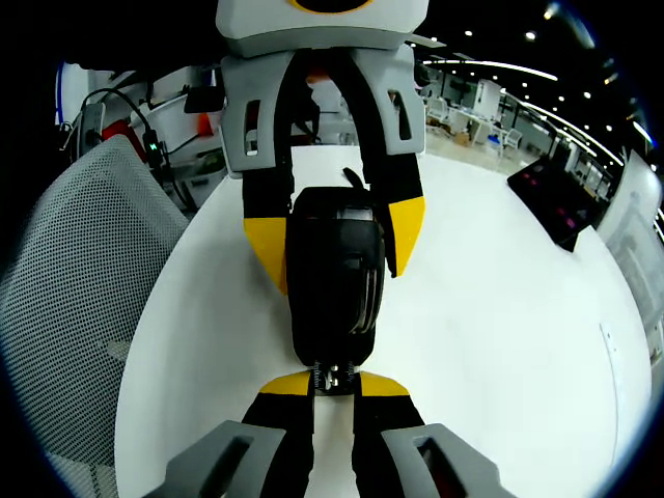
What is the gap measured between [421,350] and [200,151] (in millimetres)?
1219

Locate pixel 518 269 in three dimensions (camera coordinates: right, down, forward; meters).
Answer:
(0.213, 0.007, 0.189)

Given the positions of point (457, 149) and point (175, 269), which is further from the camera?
point (457, 149)

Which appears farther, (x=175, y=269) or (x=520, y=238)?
(x=520, y=238)

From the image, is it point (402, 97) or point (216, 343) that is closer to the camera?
point (402, 97)

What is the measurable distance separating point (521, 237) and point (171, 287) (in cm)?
43.6

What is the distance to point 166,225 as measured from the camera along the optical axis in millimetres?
219

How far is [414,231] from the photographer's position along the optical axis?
11.4cm

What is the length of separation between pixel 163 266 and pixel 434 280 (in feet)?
0.990

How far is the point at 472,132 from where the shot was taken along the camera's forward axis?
9.290ft

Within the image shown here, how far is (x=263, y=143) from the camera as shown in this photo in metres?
0.089

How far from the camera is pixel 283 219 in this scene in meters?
0.104

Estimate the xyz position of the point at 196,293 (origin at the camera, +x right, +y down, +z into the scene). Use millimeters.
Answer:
(-123, 27, 169)

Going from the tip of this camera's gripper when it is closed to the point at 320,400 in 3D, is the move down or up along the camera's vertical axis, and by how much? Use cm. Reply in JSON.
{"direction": "down", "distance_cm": 2.3}

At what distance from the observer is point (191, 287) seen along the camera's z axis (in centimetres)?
17.2

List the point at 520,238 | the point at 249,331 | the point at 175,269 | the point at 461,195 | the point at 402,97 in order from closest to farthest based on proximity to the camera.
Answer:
the point at 402,97
the point at 249,331
the point at 175,269
the point at 520,238
the point at 461,195

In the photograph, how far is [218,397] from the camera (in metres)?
0.112

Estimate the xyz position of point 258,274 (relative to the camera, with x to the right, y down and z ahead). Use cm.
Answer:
(-6.7, 1.0, 18.7)

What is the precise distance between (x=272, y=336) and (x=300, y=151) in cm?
38.5

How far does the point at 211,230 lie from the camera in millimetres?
229

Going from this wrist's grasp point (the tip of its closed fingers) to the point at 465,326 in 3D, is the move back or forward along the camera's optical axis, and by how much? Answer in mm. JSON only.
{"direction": "forward", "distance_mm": 23}

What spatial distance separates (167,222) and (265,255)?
215 mm

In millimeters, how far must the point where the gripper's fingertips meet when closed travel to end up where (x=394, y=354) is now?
39

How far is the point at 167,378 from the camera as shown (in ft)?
0.369

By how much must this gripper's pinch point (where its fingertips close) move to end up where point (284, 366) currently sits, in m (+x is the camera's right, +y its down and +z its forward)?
(-0.037, 0.007, 0.006)

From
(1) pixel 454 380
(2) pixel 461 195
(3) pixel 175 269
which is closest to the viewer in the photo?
(1) pixel 454 380

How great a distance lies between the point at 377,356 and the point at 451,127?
172.99 inches
